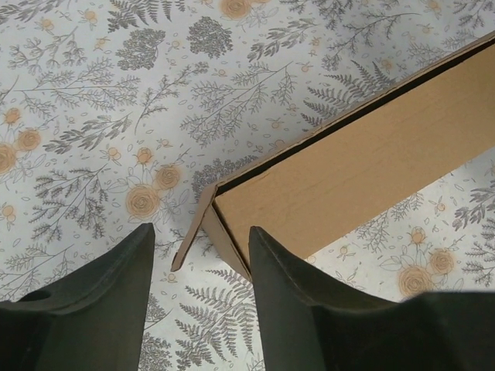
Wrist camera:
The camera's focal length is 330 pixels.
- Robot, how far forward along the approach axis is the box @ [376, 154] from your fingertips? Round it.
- 3 inches
